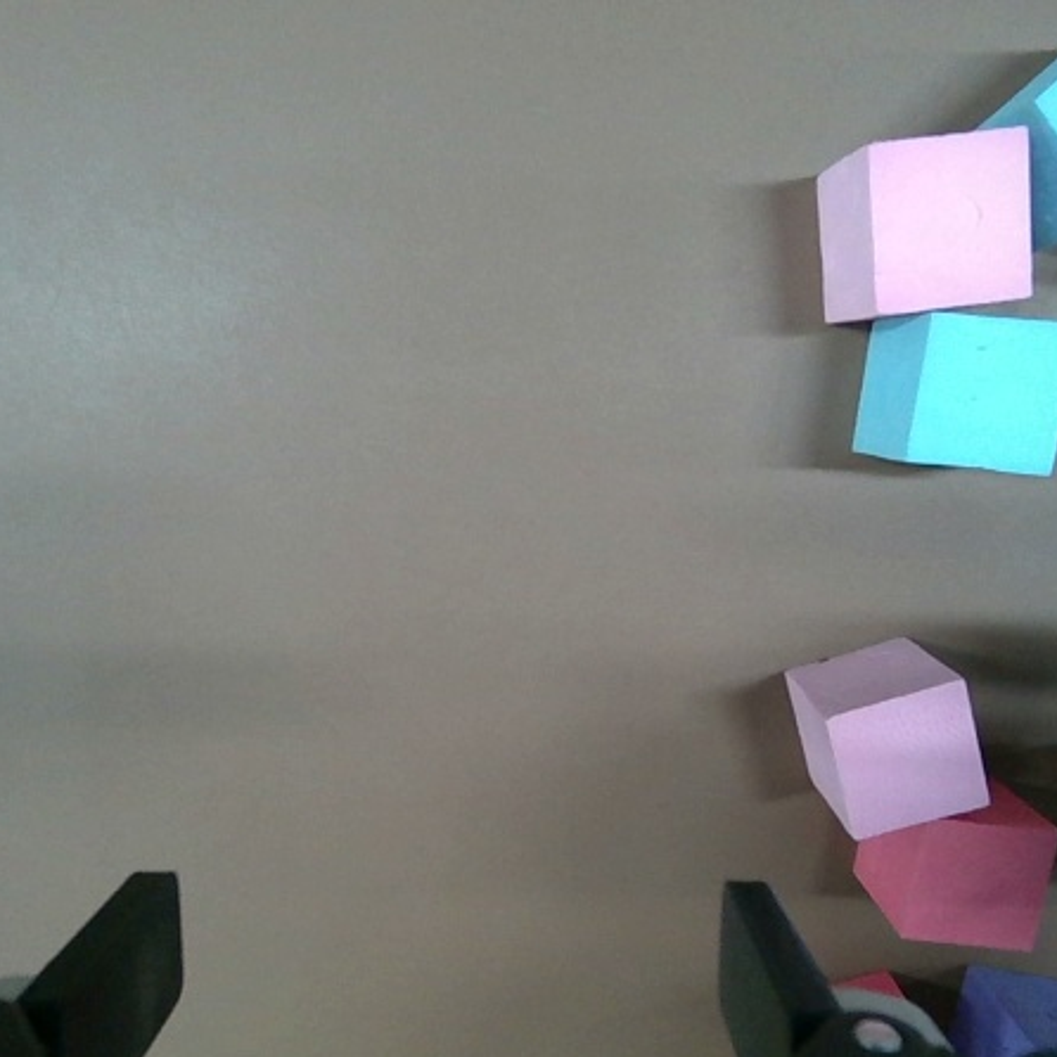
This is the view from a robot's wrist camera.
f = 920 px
The distance of the purple block at x=1010, y=1017 from the light pink block at x=920, y=214 is about 375 mm.
The light pink block at x=920, y=214 measures 78 mm across.
Looking at the purple block at x=1010, y=1017 and the light pink block at x=920, y=214, what sits nearer the lens is the light pink block.
